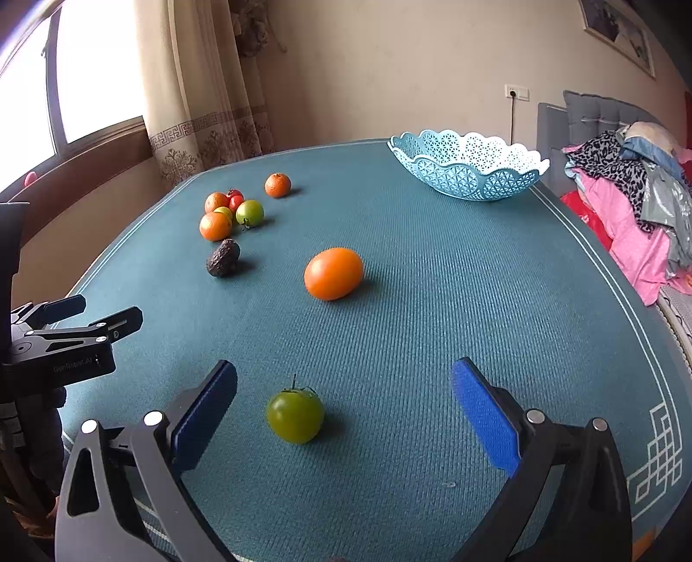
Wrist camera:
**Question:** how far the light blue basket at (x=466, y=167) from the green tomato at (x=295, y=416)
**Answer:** 9.6 inches

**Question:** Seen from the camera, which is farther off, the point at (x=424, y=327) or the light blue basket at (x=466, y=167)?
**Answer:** The light blue basket at (x=466, y=167)

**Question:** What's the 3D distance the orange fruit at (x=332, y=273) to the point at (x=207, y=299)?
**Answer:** 5.0 inches

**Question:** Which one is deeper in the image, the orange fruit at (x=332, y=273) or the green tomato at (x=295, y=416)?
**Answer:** The orange fruit

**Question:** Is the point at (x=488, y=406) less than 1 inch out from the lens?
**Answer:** Nope

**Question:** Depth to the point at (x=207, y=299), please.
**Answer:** 8.8 inches

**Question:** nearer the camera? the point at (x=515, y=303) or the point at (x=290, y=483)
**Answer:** The point at (x=290, y=483)

